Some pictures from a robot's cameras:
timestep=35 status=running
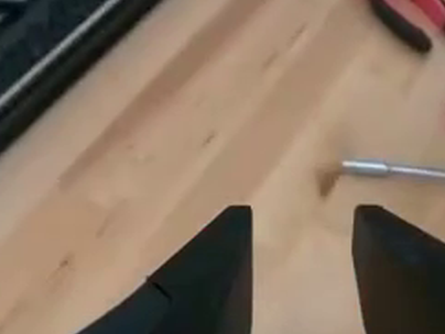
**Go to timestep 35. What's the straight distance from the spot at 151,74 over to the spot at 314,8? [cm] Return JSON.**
{"estimate_cm": 16.0}

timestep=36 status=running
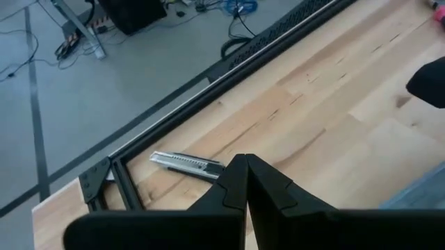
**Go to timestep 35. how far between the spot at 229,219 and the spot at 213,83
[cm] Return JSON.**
{"estimate_cm": 39.5}

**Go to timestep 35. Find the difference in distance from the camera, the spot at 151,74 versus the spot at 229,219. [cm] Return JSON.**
{"estimate_cm": 39.9}

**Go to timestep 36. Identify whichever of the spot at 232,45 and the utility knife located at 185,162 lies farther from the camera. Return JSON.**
{"estimate": "spot at 232,45"}

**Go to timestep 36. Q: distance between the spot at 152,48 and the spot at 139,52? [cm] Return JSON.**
{"estimate_cm": 12.3}

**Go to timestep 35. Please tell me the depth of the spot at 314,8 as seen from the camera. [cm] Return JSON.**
{"estimate_cm": 52.9}

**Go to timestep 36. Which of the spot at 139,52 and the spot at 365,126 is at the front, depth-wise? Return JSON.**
{"estimate": "spot at 365,126"}

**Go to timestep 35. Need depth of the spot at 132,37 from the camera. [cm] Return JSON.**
{"estimate_cm": 52.5}

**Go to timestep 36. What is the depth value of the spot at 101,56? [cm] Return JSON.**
{"estimate_cm": 221.7}

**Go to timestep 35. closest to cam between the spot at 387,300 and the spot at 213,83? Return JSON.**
{"estimate": "spot at 387,300"}

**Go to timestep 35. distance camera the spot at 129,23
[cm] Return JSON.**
{"estimate_cm": 52.7}

